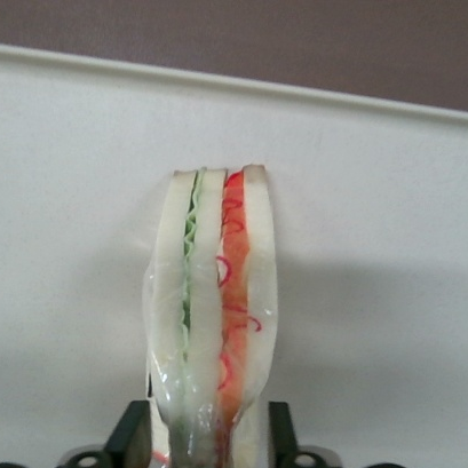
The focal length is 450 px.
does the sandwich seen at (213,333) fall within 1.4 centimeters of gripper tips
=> Nope.
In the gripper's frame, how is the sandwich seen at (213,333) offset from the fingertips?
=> Right 0.1 centimeters, then up 3.2 centimeters, then forward 0.5 centimeters.
